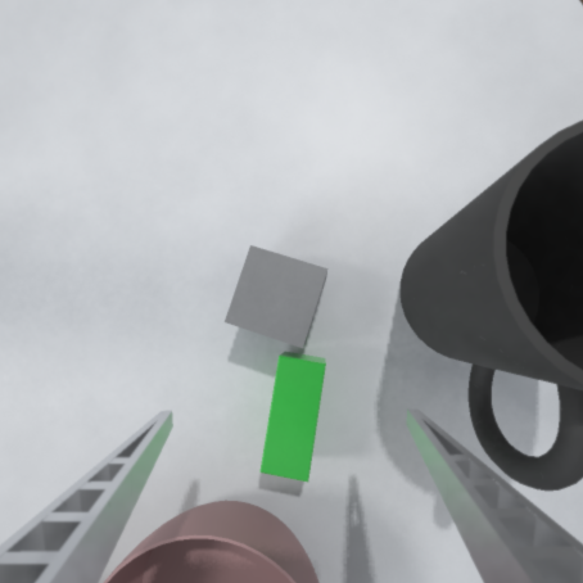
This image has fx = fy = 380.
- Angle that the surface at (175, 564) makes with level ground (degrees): 0
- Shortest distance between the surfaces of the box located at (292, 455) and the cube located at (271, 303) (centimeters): 0.5
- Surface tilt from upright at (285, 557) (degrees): 2
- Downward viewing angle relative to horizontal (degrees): 83
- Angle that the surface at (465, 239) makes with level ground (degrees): 90
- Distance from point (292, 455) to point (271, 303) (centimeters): 6.9
